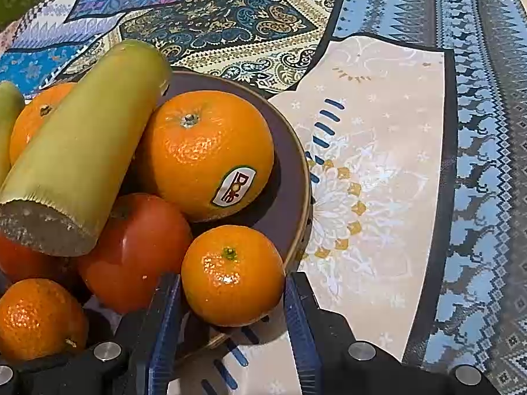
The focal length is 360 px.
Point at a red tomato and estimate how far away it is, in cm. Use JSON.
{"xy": [144, 240], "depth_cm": 12.3}
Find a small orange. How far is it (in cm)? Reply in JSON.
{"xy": [232, 269], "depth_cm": 10.8}
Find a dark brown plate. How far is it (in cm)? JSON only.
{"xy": [280, 211], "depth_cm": 15.9}
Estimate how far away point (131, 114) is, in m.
0.13
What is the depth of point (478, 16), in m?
0.22
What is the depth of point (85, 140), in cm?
11.1
